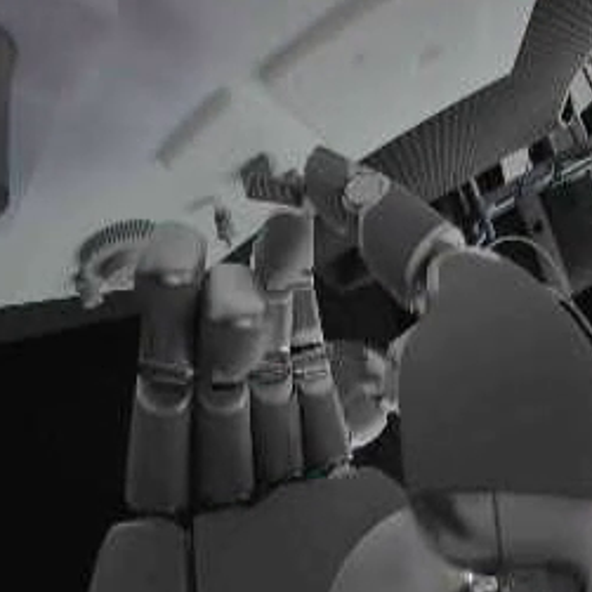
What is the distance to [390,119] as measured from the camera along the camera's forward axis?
8.61 inches

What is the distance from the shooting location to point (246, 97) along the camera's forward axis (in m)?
0.142

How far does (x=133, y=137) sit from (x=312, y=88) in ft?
0.299

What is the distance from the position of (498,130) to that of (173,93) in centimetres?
41.7

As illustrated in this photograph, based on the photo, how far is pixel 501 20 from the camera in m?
0.138

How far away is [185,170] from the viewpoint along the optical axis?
0.578 feet

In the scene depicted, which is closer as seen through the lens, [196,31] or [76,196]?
[196,31]

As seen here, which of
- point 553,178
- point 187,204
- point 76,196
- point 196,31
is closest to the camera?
point 196,31

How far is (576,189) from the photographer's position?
906mm

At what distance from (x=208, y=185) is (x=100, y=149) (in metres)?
0.079

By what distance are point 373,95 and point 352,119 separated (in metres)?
0.022

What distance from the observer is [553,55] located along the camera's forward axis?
199mm

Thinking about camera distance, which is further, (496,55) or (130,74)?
(496,55)

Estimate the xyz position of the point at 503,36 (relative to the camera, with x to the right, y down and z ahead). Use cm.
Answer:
(13.5, -14.4, 15.6)

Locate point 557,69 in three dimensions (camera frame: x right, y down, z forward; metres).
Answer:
(0.269, -0.197, 0.226)

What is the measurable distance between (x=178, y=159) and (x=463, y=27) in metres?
0.170

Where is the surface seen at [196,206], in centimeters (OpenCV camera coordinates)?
(-7.2, -5.1, 22.3)

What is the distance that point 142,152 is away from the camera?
148mm

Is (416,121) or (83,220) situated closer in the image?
(83,220)

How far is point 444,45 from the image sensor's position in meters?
0.150

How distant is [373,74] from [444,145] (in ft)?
0.754

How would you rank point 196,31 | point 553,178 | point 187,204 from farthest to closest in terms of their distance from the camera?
1. point 553,178
2. point 187,204
3. point 196,31

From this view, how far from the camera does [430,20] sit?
0.126 meters
